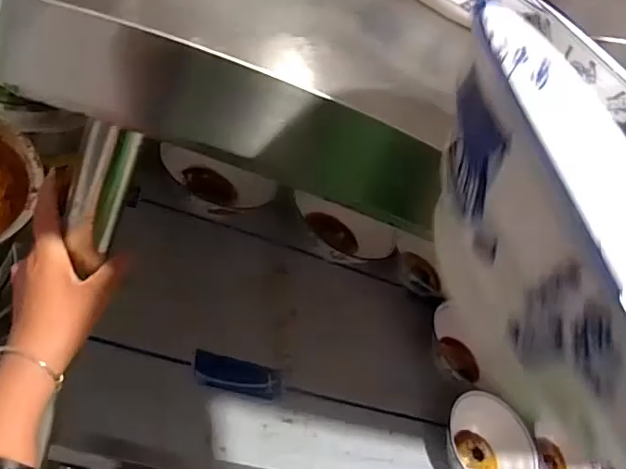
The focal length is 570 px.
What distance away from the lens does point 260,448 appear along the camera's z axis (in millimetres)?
807

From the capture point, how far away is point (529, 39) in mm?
282

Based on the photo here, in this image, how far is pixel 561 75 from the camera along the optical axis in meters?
0.31

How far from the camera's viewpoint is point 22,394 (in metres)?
0.36

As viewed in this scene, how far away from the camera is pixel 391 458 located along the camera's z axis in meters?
0.91

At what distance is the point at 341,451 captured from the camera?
86.6 cm

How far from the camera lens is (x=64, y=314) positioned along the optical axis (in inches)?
15.63

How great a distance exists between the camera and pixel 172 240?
980mm
